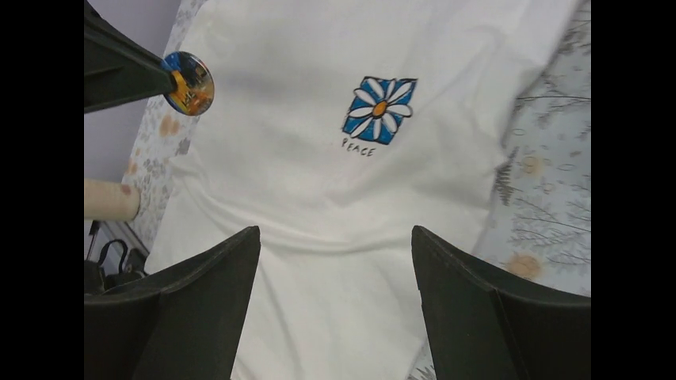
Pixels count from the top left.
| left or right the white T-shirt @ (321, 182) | left |
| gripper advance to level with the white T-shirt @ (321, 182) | 160 millimeters |
